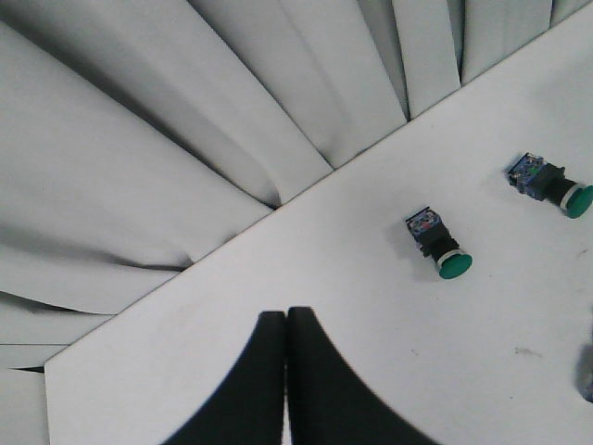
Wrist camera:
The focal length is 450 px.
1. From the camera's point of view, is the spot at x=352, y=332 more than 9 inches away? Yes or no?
Yes.
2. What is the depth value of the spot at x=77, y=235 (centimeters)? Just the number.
49.1
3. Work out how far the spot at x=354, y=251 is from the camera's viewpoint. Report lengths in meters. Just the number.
0.572
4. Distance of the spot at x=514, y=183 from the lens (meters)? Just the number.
0.506
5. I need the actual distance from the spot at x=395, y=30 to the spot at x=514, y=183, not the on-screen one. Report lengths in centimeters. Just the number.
21.3
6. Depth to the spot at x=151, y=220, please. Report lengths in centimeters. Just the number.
52.3
